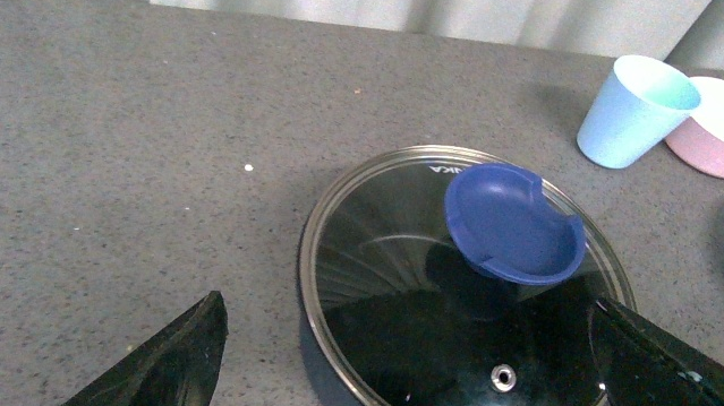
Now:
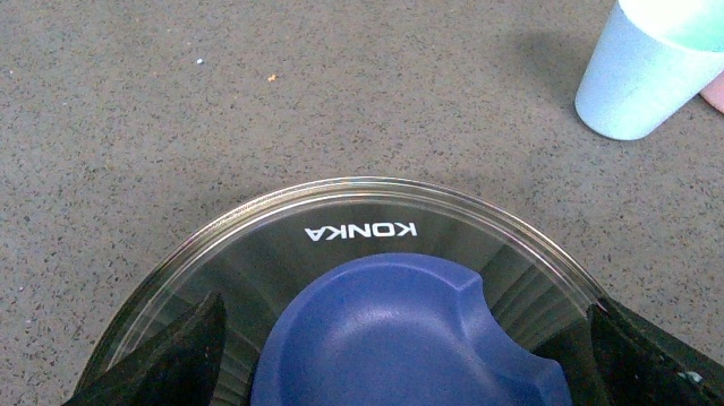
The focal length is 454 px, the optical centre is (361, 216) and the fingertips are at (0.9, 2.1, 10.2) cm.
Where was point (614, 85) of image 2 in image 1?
[606, 128]
